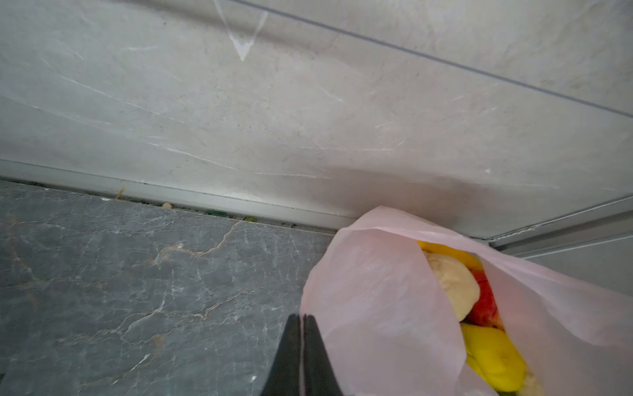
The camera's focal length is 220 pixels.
The spot at pixel x=420, y=65 sits 147 millimetres from the camera.
From the camera, the spot at pixel x=450, y=143 is more distant than the spot at pixel x=236, y=16 by 72 millimetres.
The z-distance from the camera to the cream ball @ x=452, y=284 is 259 millimetres.
The camera depth at the spot at pixel x=505, y=154 is 211 millimetres.
The distance between the lens and the spot at pixel x=100, y=162 is 272 millimetres.
Between the spot at pixel x=375, y=165 and the spot at pixel x=504, y=50, the one closer to the camera is the spot at pixel x=504, y=50.
